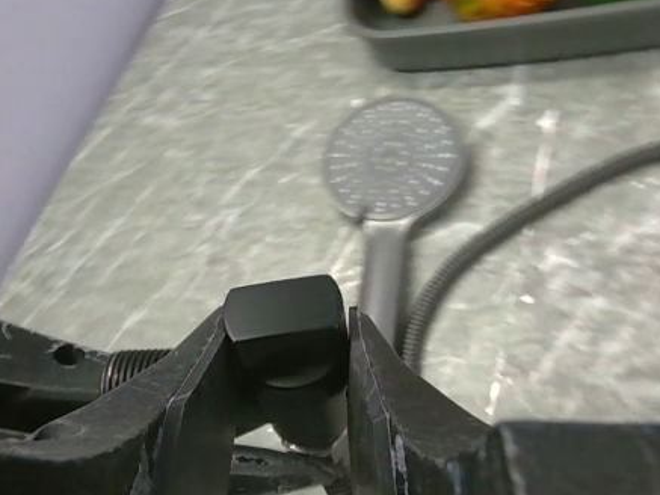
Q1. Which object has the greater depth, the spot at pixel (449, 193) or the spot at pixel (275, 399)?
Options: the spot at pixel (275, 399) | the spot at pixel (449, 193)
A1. the spot at pixel (449, 193)

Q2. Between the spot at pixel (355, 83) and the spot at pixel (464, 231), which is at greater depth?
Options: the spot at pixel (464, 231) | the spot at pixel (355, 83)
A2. the spot at pixel (355, 83)

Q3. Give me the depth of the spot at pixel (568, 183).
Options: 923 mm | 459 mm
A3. 459 mm

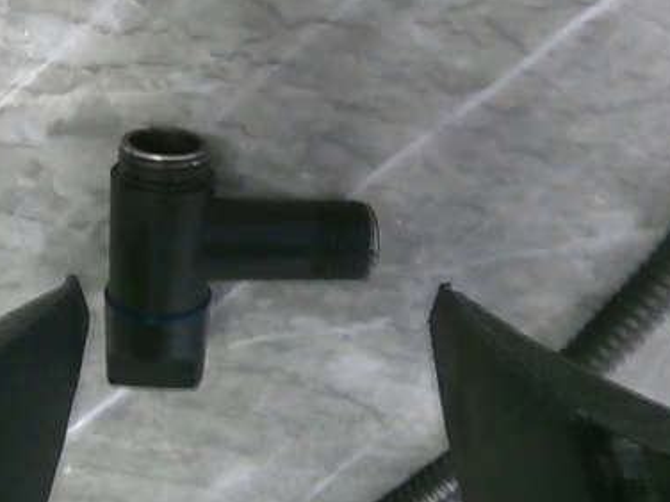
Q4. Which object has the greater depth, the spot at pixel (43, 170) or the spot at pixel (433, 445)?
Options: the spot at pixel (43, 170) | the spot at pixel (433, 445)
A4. the spot at pixel (433, 445)

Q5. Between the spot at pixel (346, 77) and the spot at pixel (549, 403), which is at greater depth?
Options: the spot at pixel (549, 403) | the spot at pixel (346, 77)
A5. the spot at pixel (346, 77)

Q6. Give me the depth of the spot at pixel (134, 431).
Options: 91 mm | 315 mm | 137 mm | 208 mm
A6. 208 mm

